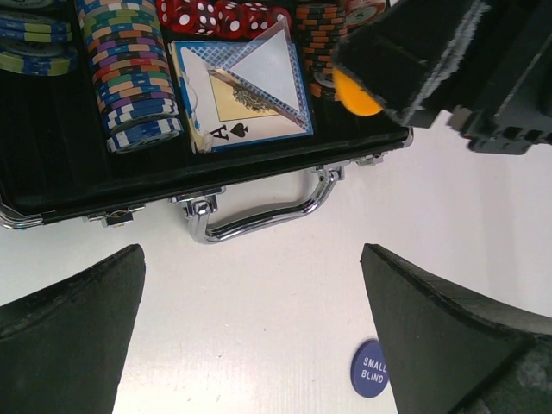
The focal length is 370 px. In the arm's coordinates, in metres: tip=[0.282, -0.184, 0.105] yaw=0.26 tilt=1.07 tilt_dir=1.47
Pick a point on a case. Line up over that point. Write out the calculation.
Case: at (53, 177)
Where the gripper would land: (169, 248)
Error right in the image ≈ -0.067 m
Error up in the image ≈ 0.037 m
Image right, in the arm's axes = (cos(yaw), sin(yaw)) = (cos(0.26), sin(0.26)) = (0.966, 0.257)
Image up, in the arm's axes = (-sin(yaw), cos(yaw)) = (-0.257, 0.966)
Move = error right × image right + error up × image up = -0.067 × (0.966, 0.257) + 0.037 × (-0.257, 0.966) = (-0.074, 0.019) m
New position = tip + move = (0.282, -0.184) + (-0.074, 0.019) = (0.208, -0.165) m
Distance to move = √((-0.074)² + 0.019²) = 0.076 m
Lined up already (within 0.02 m)? 0.076 ≥ 0.02, so no
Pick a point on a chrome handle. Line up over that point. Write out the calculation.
Chrome handle: at (200, 203)
Where the gripper would land: (169, 248)
Error right in the image ≈ 0.009 m
Error up in the image ≈ 0.027 m
Image right, in the arm's axes = (cos(yaw), sin(yaw)) = (cos(0.26), sin(0.26)) = (0.966, 0.257)
Image up, in the arm's axes = (-sin(yaw), cos(yaw)) = (-0.257, 0.966)
Move = error right × image right + error up × image up = 0.009 × (0.966, 0.257) + 0.027 × (-0.257, 0.966) = (0.002, 0.028) m
New position = tip + move = (0.282, -0.184) + (0.002, 0.028) = (0.284, -0.156) m
Distance to move = √(0.002² + 0.028²) = 0.028 m
Lined up already (within 0.02 m)? 0.028 ≥ 0.02, so no
